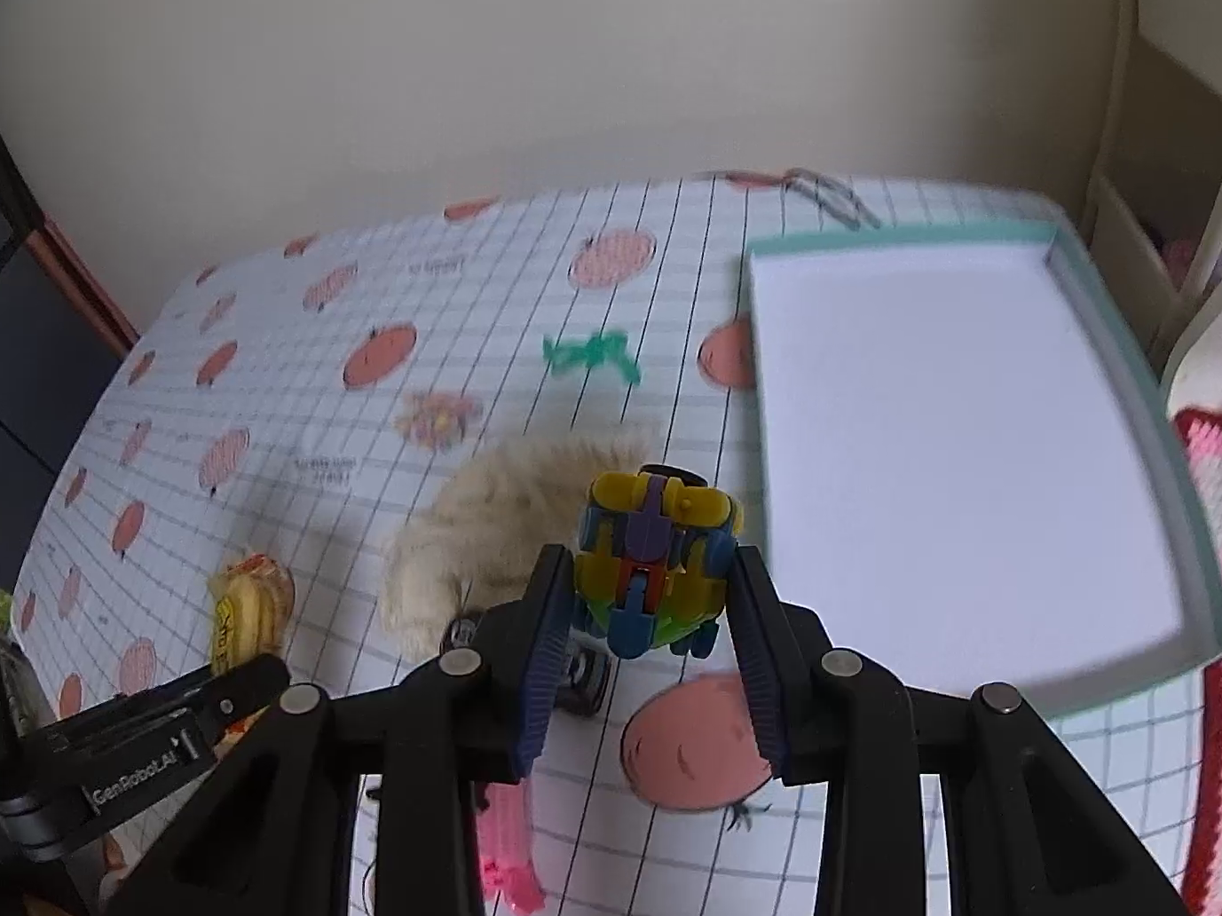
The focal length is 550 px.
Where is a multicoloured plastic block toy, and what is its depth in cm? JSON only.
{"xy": [656, 533], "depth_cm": 11.0}
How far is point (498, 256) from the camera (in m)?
0.445
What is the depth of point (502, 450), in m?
0.267
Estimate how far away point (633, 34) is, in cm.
40.8
